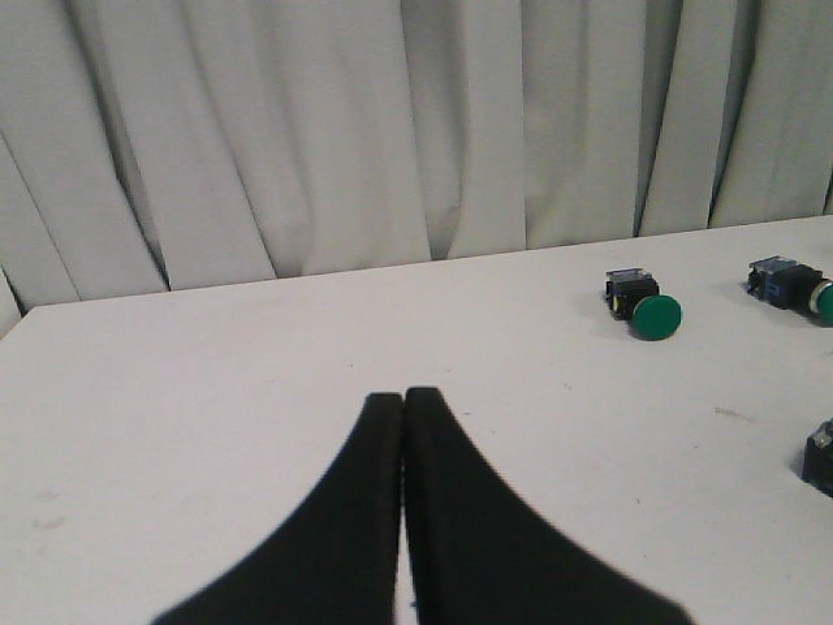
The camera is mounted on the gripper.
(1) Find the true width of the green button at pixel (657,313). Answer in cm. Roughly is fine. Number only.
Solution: 4
